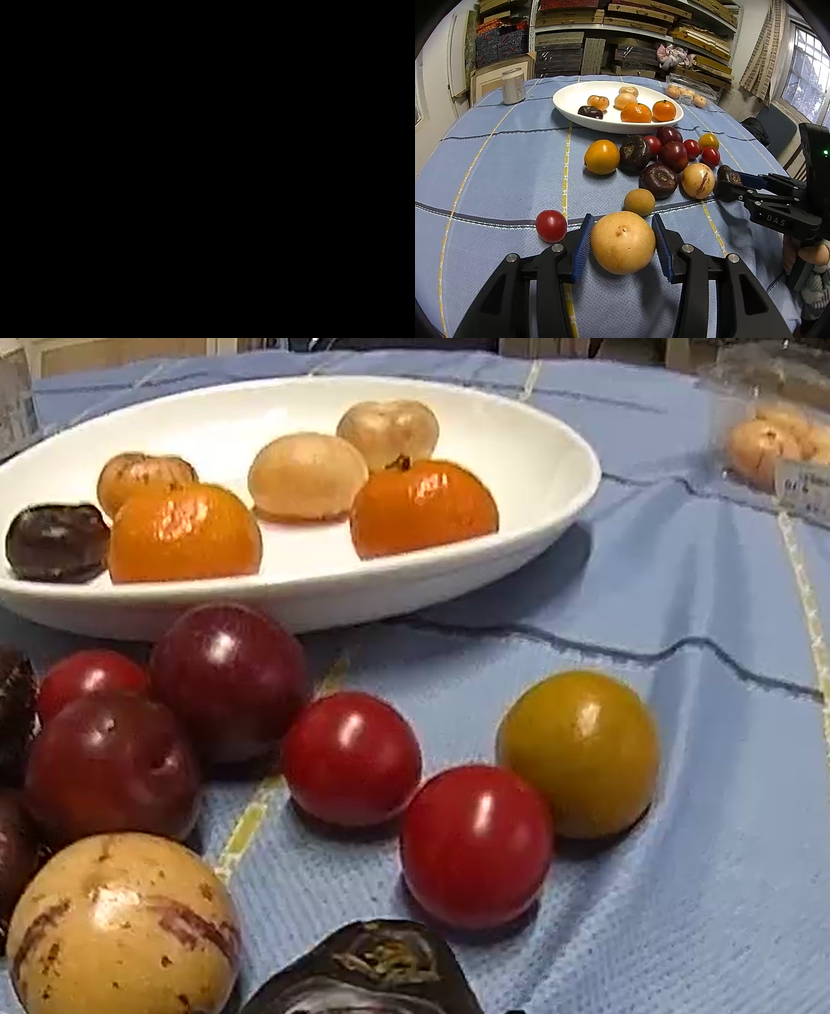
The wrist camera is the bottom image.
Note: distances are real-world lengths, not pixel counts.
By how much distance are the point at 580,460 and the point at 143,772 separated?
215 millimetres

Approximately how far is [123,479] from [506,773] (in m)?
0.20

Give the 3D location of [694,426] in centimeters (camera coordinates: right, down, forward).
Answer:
(18.2, -17.1, 46.1)

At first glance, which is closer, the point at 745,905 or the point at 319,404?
the point at 745,905

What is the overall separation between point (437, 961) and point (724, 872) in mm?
86

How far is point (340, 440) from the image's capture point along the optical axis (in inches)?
11.67

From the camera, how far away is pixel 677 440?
1.415 feet

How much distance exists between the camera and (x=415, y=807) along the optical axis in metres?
0.15

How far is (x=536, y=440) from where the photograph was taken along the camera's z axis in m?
0.33

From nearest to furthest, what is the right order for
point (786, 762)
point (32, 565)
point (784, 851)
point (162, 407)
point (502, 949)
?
1. point (502, 949)
2. point (784, 851)
3. point (786, 762)
4. point (32, 565)
5. point (162, 407)

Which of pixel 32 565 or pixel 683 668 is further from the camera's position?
pixel 32 565

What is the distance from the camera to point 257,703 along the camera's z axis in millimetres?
175

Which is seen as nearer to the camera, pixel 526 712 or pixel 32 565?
pixel 526 712

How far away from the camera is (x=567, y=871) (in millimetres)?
165

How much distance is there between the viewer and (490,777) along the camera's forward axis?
151 millimetres

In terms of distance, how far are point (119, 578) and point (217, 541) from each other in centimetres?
3.2

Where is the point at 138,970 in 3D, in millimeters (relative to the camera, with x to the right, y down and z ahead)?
(-46, 48, 113)

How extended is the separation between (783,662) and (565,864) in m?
0.13

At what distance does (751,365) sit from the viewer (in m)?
0.37

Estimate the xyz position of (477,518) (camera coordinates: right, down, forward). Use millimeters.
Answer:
(19, -48, 230)

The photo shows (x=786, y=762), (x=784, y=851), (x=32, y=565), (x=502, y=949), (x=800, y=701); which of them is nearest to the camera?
(x=502, y=949)

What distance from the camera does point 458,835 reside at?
0.14 meters
